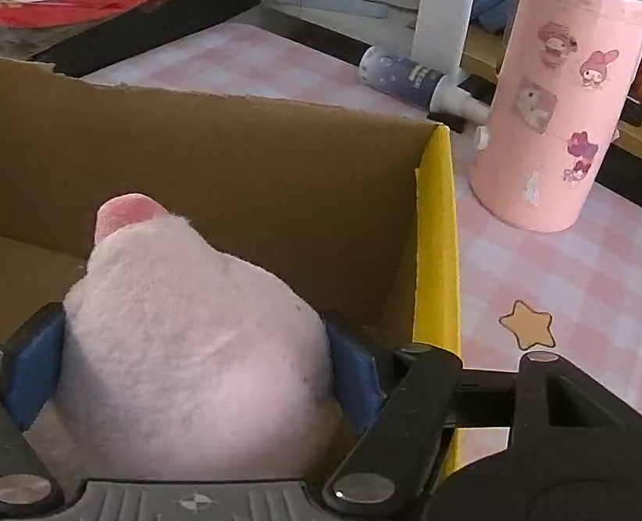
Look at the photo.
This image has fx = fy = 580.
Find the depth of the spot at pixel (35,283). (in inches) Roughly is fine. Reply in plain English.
The estimated depth of the spot at pixel (35,283) from the camera is 11 inches.
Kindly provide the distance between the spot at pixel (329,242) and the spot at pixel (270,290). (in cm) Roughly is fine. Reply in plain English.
Going straight from the spot at pixel (329,242) to the spot at pixel (270,290) covers 13 centimetres.
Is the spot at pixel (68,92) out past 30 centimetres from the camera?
no
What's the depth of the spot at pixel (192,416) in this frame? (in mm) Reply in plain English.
The z-distance from the camera to the spot at pixel (192,416) is 103 millimetres.
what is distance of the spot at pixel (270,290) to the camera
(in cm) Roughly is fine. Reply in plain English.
The spot at pixel (270,290) appears at a camera distance of 13 centimetres.
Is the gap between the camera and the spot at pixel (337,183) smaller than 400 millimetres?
yes
